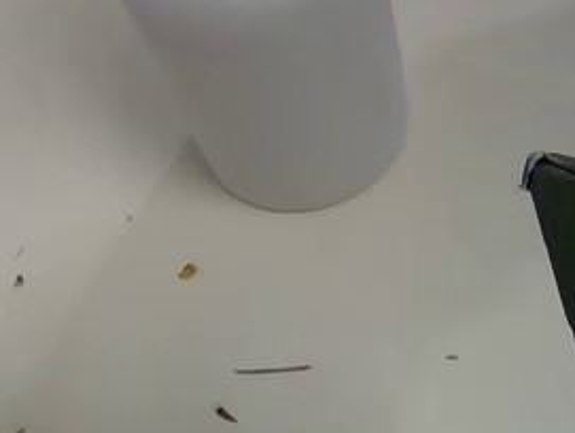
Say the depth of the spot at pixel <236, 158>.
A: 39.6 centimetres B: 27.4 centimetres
B
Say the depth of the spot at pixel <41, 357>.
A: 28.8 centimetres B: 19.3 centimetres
A
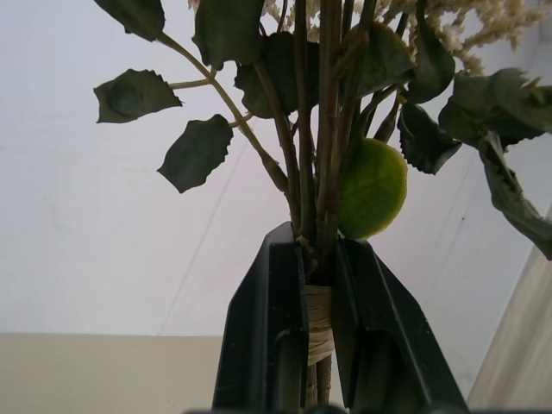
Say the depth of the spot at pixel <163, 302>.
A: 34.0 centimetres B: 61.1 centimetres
B
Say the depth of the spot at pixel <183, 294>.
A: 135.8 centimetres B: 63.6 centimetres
B
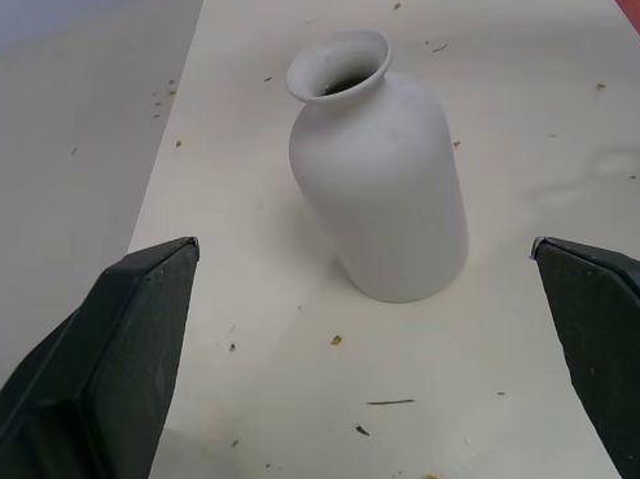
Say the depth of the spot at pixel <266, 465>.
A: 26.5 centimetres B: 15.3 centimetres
A
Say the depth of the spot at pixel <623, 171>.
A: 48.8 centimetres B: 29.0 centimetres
B
